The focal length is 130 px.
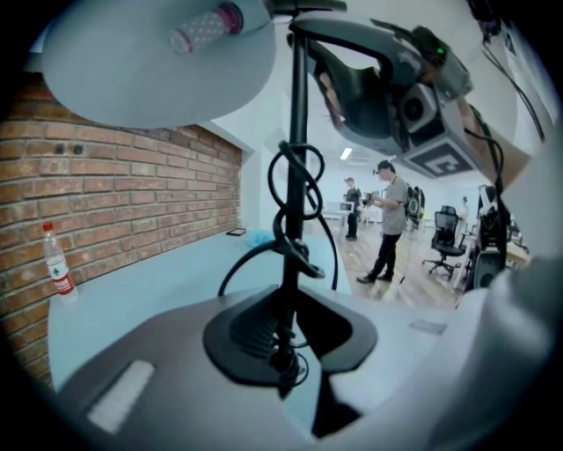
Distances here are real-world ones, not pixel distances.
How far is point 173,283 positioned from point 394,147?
57.9cm

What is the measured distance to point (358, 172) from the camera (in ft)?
13.69

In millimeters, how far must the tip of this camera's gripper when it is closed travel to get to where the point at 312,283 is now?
347

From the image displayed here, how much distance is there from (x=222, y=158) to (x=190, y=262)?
73.5 centimetres

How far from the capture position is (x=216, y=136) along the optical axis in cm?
76.1

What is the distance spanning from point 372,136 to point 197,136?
88.5 centimetres

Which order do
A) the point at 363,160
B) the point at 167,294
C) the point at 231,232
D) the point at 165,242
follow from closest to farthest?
the point at 167,294 < the point at 165,242 < the point at 231,232 < the point at 363,160

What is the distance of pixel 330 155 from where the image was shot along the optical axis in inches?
167.67

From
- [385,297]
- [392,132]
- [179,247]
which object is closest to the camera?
[392,132]

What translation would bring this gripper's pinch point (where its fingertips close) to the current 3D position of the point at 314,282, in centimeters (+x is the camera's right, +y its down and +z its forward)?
(9.9, 14.9, 30.5)

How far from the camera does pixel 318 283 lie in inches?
16.04

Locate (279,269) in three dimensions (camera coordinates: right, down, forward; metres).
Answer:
(-0.013, 0.185, 0.491)

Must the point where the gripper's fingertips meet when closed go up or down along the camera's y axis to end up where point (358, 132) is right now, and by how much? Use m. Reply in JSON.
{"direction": "up", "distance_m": 0.129}

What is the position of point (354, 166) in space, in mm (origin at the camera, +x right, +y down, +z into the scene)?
(2560, -1976, 4161)

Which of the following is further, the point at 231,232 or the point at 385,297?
the point at 385,297

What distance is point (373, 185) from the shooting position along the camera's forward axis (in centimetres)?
412.6

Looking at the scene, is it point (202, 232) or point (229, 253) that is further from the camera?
point (202, 232)

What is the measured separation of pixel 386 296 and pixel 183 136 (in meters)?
2.41

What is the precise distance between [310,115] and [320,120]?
31.5 cm

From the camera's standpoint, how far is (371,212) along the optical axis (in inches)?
169.98

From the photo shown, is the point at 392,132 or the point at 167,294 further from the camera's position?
the point at 167,294

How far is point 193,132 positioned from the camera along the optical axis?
1.900 feet

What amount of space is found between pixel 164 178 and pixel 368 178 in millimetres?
5294

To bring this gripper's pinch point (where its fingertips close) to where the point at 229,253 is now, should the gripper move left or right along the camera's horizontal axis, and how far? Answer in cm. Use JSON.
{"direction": "left", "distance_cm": 26.7}

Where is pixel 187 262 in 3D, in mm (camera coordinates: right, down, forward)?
(-394, 171, 471)

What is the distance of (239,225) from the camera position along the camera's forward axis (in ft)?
3.89

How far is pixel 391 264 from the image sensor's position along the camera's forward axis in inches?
61.47
